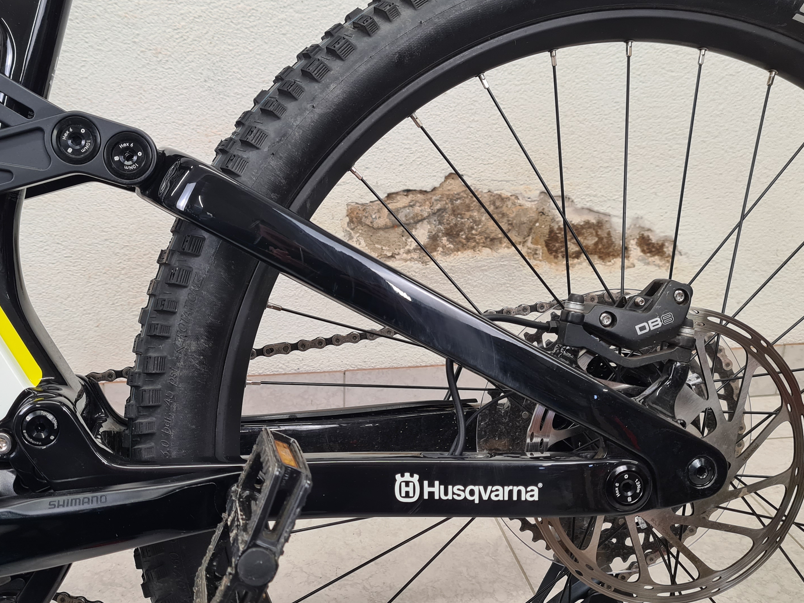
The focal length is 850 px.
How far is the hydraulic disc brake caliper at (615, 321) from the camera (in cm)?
54.4
